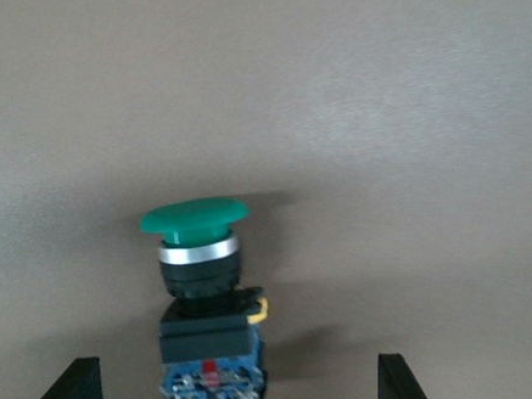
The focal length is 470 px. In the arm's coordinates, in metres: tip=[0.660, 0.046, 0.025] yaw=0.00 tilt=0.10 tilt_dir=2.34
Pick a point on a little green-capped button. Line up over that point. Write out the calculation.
Little green-capped button: pixel (199, 222)
Where the gripper would land: (239, 363)
Error right in the picture ≈ -0.014 m
Error up in the picture ≈ 0.050 m
Picture right, in the arm's axes = (cos(yaw), sin(yaw)) = (cos(0.00), sin(0.00)) = (1.000, 0.000)
Picture up, in the arm's axes = (-sin(yaw), cos(yaw)) = (0.000, 1.000)
Move = error right * picture right + error up * picture up = -0.014 * (1.000, 0.000) + 0.050 * (0.000, 1.000) = (-0.014, 0.050) m
New position = tip + move = (0.660, 0.046) + (-0.014, 0.050) = (0.646, 0.096) m
Distance to move = sqrt((-0.014)^2 + 0.050^2) = 0.052 m
Already lined up (within 0.02 m)? 0.052 >= 0.02, so no
